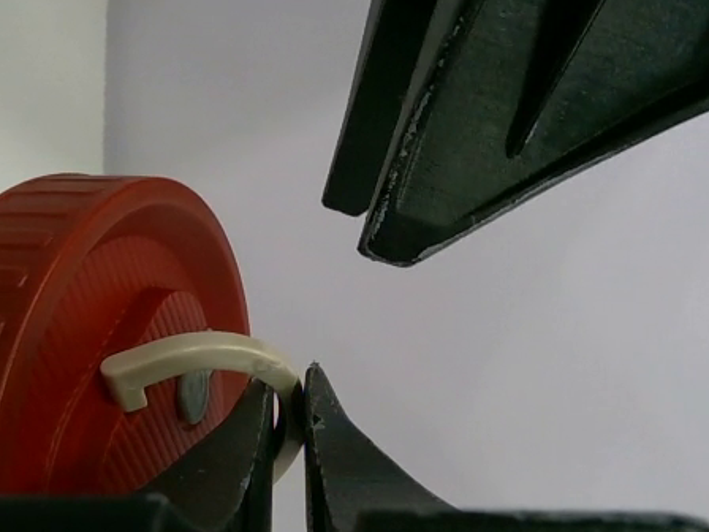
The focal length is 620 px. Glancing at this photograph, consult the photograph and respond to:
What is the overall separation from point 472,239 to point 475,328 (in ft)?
0.322

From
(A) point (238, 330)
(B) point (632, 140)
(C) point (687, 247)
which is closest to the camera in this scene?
(B) point (632, 140)

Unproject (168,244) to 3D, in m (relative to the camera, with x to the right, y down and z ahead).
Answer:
(-0.042, -0.005, 0.137)

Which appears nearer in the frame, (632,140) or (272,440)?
(272,440)

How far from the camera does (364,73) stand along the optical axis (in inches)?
7.04

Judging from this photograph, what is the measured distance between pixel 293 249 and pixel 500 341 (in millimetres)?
249

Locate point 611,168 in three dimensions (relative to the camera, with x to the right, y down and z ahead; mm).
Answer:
(280, -106, 706)

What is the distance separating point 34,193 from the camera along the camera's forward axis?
10.1 centimetres

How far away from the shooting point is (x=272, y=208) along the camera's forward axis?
2.362 ft

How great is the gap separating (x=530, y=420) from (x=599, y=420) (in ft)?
0.224

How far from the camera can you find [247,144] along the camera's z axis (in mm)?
737

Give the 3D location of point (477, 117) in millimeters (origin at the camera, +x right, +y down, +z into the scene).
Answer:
(24, -29, 127)

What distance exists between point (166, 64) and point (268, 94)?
137 mm

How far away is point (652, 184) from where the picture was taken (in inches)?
27.53

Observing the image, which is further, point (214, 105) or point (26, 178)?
point (214, 105)

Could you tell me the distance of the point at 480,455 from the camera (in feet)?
2.152

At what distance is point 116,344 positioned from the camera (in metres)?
0.111

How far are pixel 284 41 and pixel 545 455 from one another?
55.8 cm

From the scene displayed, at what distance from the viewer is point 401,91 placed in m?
0.182

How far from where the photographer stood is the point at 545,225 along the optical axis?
697 mm

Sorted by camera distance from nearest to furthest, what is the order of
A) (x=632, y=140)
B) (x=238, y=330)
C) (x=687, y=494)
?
(x=632, y=140)
(x=238, y=330)
(x=687, y=494)

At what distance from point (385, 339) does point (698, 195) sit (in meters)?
0.369

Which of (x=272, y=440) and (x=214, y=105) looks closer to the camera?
(x=272, y=440)
